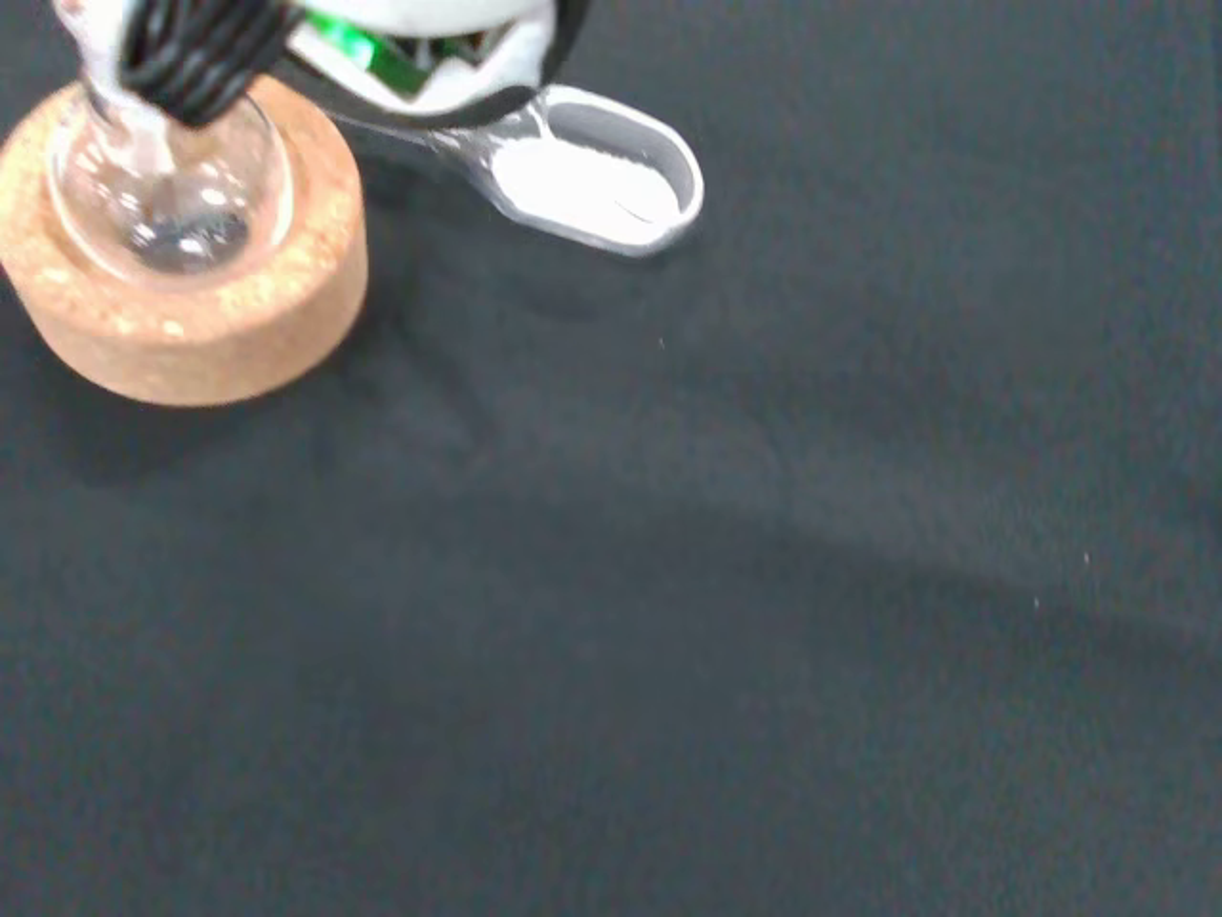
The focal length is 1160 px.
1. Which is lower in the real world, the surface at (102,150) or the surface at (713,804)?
The surface at (713,804)
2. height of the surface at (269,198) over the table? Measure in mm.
33 mm
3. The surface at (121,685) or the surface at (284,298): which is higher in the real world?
The surface at (284,298)
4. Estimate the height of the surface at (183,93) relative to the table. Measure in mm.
78 mm
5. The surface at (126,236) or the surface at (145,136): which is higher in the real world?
The surface at (145,136)
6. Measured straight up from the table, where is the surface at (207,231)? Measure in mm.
32 mm
